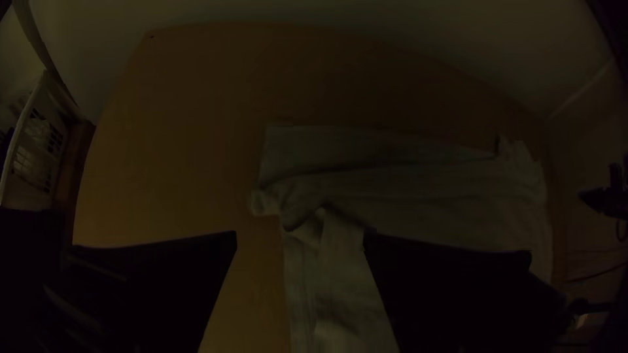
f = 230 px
1. How do the point at column 472, row 59 and the point at column 176, row 183 compare, which is closer to the camera? Reply in plain English.
It's the point at column 176, row 183.
2. Can you tell me which is farther away, the point at column 245, row 257 or the point at column 212, row 32? Reply in plain English.
It's the point at column 212, row 32.
3. Find the distance between the point at column 382, row 142 and the camera. Reply in plain English.
That's 10.3 inches.
4. Estimate the distance between the camera and the point at column 457, row 135. Reply in plain English.
Approximately 11.8 inches.
5. what depth is the point at column 258, row 91 at
Reply in plain English.
That's 10.5 inches.
